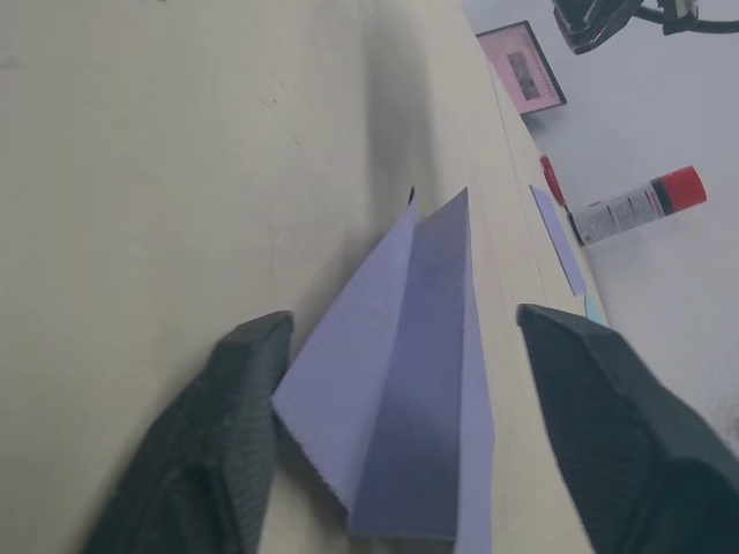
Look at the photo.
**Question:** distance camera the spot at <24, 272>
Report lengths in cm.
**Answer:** Looks like 7.0 centimetres.

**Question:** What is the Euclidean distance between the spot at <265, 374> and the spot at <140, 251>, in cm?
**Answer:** My estimate is 3.4 centimetres.

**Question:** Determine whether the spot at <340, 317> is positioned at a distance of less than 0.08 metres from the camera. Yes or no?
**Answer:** no

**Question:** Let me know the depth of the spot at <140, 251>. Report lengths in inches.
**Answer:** I'd estimate 3.4 inches.

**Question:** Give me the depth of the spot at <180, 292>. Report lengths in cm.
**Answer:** 8.9 centimetres.

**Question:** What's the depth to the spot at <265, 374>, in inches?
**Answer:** I'd estimate 3.3 inches.

